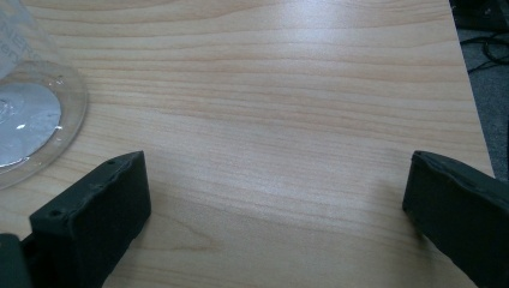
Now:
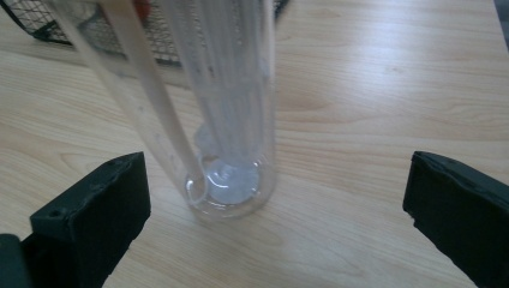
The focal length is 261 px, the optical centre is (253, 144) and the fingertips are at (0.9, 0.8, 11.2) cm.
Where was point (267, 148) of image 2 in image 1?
[67, 65]
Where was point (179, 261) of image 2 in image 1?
out of view
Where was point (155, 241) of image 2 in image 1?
out of view
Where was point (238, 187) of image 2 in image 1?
[16, 136]
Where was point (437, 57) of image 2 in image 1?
out of view
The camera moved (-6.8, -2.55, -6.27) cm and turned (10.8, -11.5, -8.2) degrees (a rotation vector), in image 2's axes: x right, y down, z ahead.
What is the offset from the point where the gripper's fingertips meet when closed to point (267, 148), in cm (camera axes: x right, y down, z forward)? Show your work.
Match in image 1: (67, 65)
Lens distortion: small
Corrected for the turn = (67, 65) rotated by (-10.8, 11.5, 8.2) degrees = (150, 103)
Disparity in x = 150 - 267 = -117 px
Pixels from centre = 150 - 253 = -103 px
Depth = (focal length * move right - pixels from centre * move ahead) / disparity = (261 * (-6.8) - (-103) * (-6.27)) / (-117) = (-1774.8 - 645.81) / (-117) = -2420.61 / (-117) = 20.7 cm
Right of the camera = (x - centre x) * depth / focal length = (267 - 253) * 20.7 / 261 = 1.1 cm
Down from the camera = (y - centre y) * depth / focal length = (148 - 144) * 20.7 / 261 = 0.3 cm
Offset = (right, down, depth) - fingertips = (1.1, 0.3, 20.7) - (0.9, 0.8, 11.2) = (0.2, -0.5, 9.5) cm
Between the fingers? no
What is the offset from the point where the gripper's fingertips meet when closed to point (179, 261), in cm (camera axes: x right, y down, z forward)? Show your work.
Match in image 1: out of view, so can't triangulate
Depth by eye ~ 16.8 cm
Right of the camera = (x - centre x) * depth / focal length = (179 - 253) * 16.8 / 261 = -4.8 cm
Down from the camera = (y - centre y) * depth / focal length = (261 - 144) * 16.8 / 261 = 7.5 cm
Offset = (right, down, depth) - fingertips = (-4.8, 7.5, 16.8) - (0.9, 0.8, 11.2) = (-5.7, 6.7, 5.6) cm
Between the fingers? no
